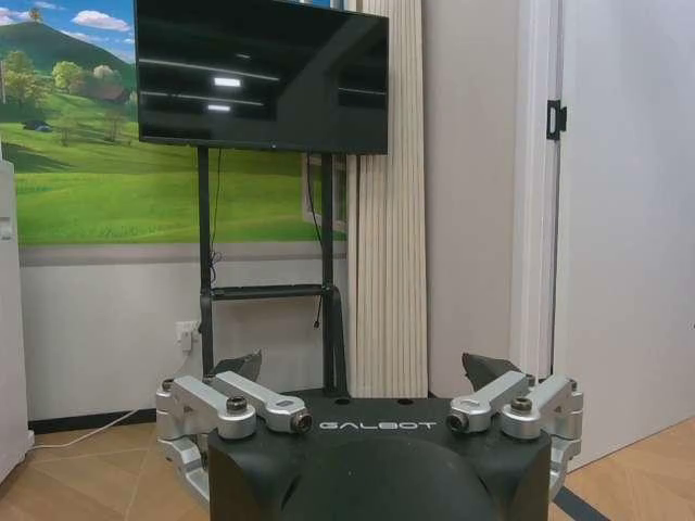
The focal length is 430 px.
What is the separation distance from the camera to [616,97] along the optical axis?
1.445 m

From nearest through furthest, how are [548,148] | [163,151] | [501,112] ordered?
[548,148] < [501,112] < [163,151]

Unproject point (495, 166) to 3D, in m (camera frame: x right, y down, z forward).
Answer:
(0.552, -0.354, 1.528)

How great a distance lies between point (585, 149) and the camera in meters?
1.392

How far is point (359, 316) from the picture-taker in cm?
191.9

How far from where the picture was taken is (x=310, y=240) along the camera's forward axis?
6.481 feet

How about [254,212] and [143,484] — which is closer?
[143,484]

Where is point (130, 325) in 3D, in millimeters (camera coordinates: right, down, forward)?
(-899, 257, 1797)

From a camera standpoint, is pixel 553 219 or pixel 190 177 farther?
pixel 190 177

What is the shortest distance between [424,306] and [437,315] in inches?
2.91

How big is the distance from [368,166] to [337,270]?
50.2cm

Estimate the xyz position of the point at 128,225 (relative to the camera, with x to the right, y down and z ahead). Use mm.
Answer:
(-889, -165, 1759)

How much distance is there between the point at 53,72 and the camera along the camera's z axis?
1639 mm

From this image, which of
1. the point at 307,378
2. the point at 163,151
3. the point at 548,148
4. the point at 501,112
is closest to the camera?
the point at 548,148

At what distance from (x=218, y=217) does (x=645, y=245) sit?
1.717m

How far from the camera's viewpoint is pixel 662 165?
161.9 cm

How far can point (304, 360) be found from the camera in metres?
2.026

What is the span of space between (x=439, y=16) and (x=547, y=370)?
4.896 ft

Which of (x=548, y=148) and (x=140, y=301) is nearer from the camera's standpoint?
(x=548, y=148)

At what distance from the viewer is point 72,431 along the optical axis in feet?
5.721

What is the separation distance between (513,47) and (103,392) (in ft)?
6.782

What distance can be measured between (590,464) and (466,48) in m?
1.625

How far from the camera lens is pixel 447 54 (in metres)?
1.763
